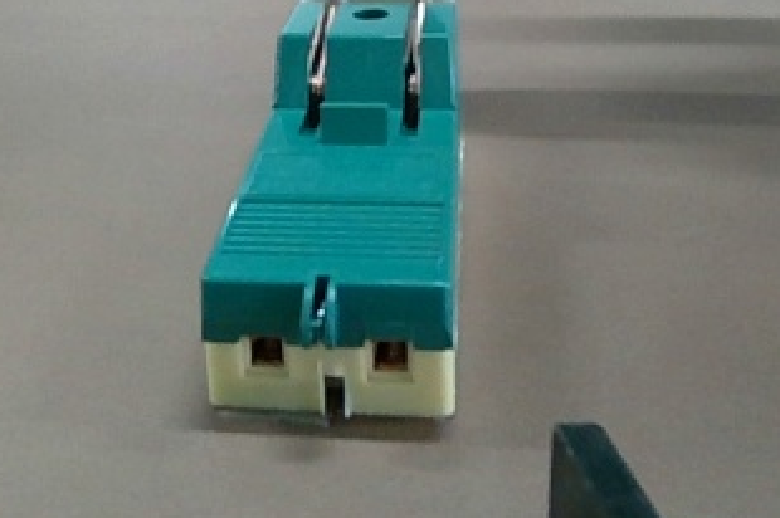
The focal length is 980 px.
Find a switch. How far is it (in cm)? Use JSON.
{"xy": [335, 217], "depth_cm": 18.2}
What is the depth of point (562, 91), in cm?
31.4
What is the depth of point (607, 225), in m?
0.234
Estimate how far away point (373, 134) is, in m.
0.210
